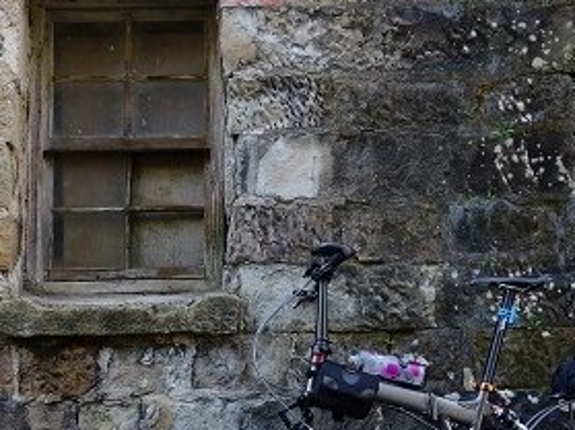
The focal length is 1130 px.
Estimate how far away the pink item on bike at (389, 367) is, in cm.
441.8
